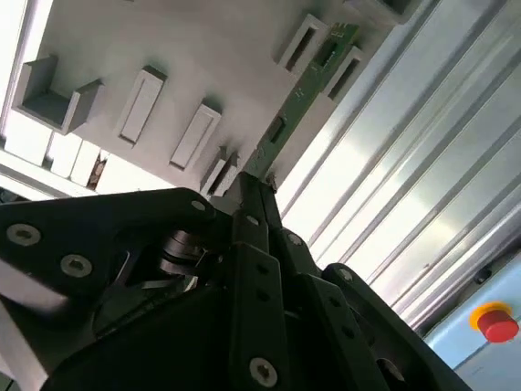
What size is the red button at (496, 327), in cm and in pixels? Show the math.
Actual size ≈ 2.6 cm
Edges: (485, 335), (511, 318)
Size in the image = √((511 - 485)² + (335 - 318)²) = 31 px
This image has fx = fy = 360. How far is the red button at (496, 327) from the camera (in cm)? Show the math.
Depth = focal length · actual size / size in the image = 360 · 2.6 / 31 = 30.2 cm
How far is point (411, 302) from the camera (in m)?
0.375
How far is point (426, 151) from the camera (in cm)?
29.4
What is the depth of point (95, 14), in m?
0.243
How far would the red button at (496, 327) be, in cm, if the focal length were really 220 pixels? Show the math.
Depth = focal length · actual size / size in the image = 220 · 2.6 / 31 = 18.5 cm
